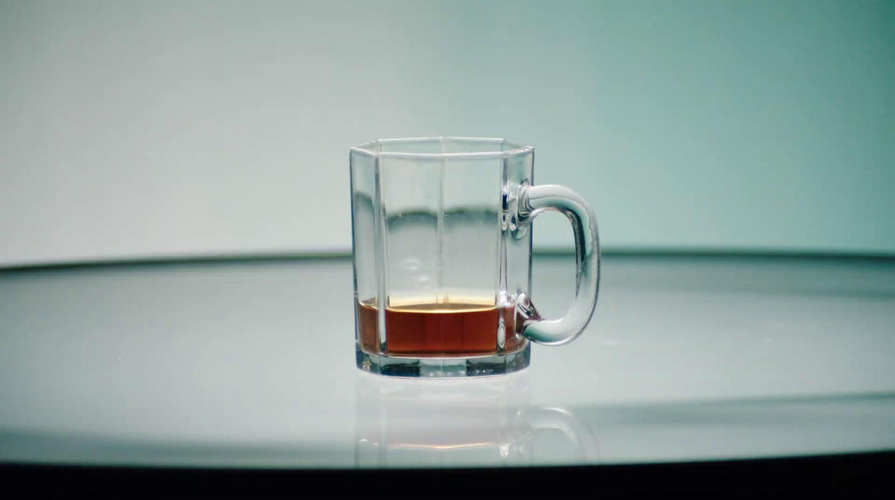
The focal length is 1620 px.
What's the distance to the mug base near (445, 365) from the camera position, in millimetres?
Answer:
726
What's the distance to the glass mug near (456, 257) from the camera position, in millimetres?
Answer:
742
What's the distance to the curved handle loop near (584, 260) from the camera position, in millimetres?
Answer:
742
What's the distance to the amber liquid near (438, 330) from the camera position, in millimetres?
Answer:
723
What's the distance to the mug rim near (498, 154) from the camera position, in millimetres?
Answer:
733
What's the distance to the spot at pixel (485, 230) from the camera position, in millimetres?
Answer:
741
